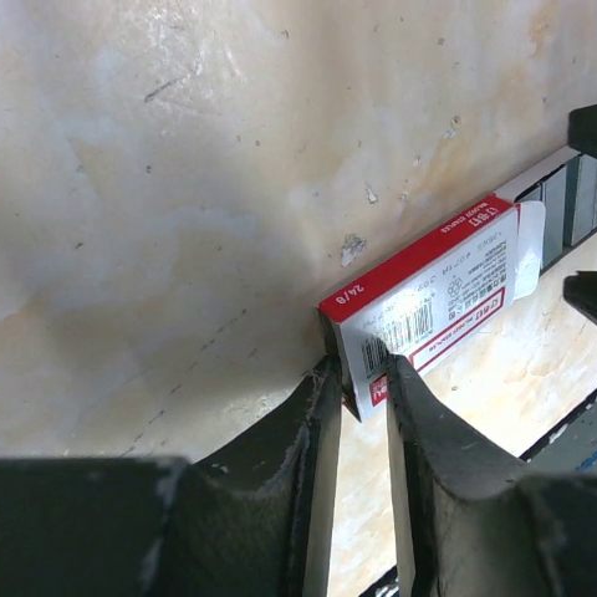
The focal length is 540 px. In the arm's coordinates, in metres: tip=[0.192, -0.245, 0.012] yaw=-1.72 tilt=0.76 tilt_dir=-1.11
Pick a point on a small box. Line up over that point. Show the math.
Small box: pixel (408, 310)
Spot straight below the gripper: (360, 368)
Error right in the picture ~ 0.013 m
Error up in the picture ~ 0.016 m
Picture right, in the arm's axes = (cos(yaw), sin(yaw)) = (cos(-1.72), sin(-1.72)) = (-0.149, -0.989)
Picture up, in the arm's axes = (-sin(yaw), cos(yaw)) = (0.989, -0.149)
Move = error right * picture right + error up * picture up = 0.013 * (-0.149, -0.989) + 0.016 * (0.989, -0.149) = (0.014, -0.015) m
New position = tip + move = (0.192, -0.245) + (0.014, -0.015) = (0.206, -0.260) m
Length of the move = sqrt(0.014**2 + (-0.015)**2) = 0.021 m
Lined up before moving (within 0.02 m)? 0.021 >= 0.02, so no
